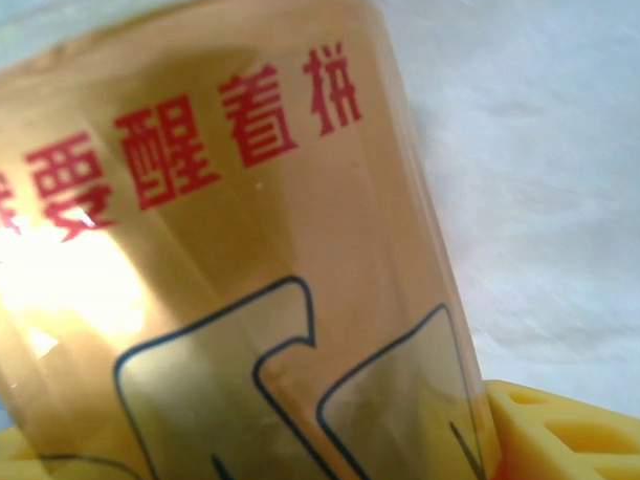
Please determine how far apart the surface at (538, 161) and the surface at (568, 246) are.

About 57 mm

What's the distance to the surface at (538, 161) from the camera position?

About 257 mm

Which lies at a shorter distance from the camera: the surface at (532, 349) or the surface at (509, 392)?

The surface at (509, 392)

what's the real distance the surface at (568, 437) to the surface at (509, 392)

About 16 mm

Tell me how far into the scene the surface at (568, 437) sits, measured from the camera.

About 64 mm

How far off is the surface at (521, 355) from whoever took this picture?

About 237 mm

